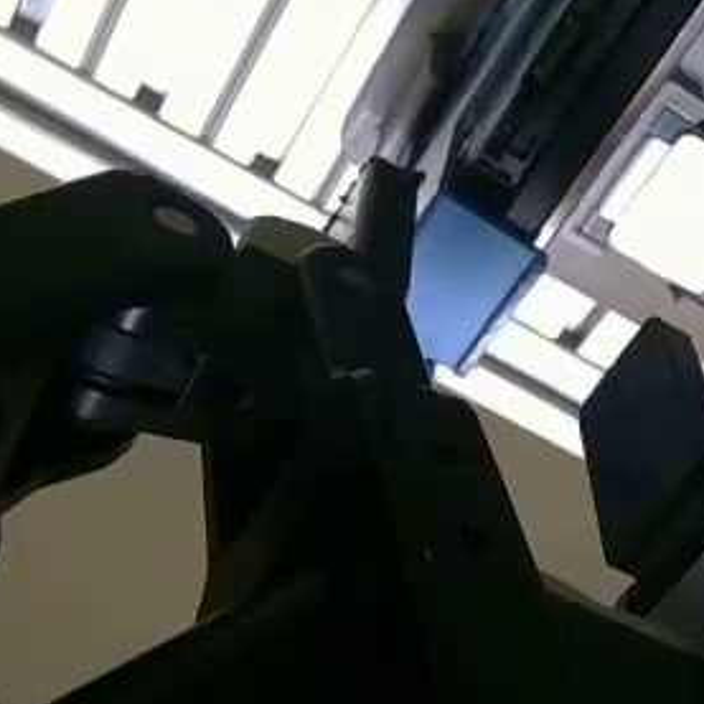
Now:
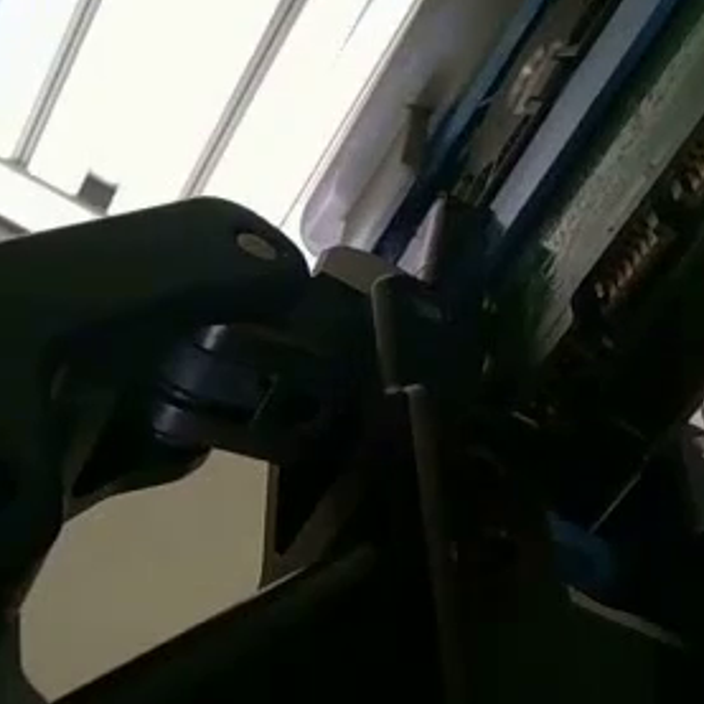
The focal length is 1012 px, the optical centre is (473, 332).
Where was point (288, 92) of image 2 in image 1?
[330, 23]
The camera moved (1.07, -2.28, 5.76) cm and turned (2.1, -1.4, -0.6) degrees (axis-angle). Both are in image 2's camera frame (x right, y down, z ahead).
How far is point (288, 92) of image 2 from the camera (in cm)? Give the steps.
Match in image 1: (330, 23)
Lens distortion: small
Corrected for the turn = (330, 23) rotated by (-2.1, 1.4, 0.6) degrees = (359, 63)
Shift in x = 359 - 288 = 71 px
Pixels from centre = 359 - 473 = -114 px
Depth = (focal length * move right - pixels from centre * move ahead) / shift = (1012 * 1.07 - (-114) * 5.76) / 71 = (1082.84 - (-656.64)) / 71 = 1739.48 / 71 = 24.5 cm
